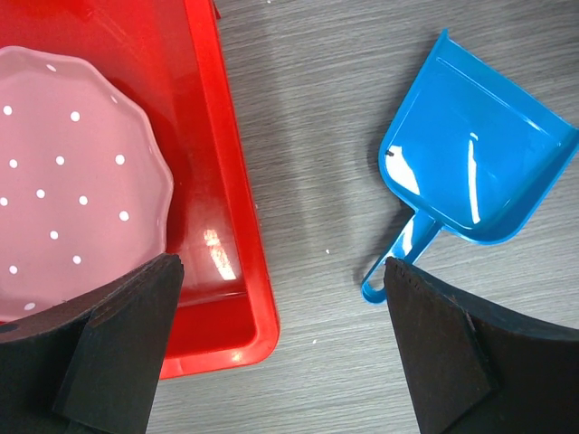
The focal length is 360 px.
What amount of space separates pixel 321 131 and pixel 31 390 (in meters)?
0.230

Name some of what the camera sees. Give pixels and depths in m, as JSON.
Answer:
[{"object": "blue dustpan", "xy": [475, 172], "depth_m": 0.257}, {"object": "red tray", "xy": [237, 181], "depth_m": 0.188}, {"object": "pink speckled plate", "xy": [63, 181], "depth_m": 0.257}]

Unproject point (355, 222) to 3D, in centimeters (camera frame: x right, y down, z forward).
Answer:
(4.9, 0.3, 26.6)

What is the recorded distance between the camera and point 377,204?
0.867 ft

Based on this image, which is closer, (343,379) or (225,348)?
(225,348)

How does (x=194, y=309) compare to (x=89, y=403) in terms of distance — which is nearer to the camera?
(x=89, y=403)

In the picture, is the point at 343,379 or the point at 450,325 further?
the point at 343,379

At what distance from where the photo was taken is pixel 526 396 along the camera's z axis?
0.063 meters

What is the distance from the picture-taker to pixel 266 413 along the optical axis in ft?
0.939

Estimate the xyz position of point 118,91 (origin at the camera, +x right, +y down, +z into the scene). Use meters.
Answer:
(-0.114, -0.084, 0.233)

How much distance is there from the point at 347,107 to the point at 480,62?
9.6cm

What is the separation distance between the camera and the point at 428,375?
0.104m

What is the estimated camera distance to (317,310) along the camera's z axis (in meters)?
0.275

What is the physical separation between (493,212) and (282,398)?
8.56 inches

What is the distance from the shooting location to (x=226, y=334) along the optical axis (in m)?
0.213

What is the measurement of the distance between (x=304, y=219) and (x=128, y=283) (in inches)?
6.83

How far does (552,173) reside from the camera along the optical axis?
9.68 inches

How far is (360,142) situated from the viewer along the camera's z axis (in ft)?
0.852
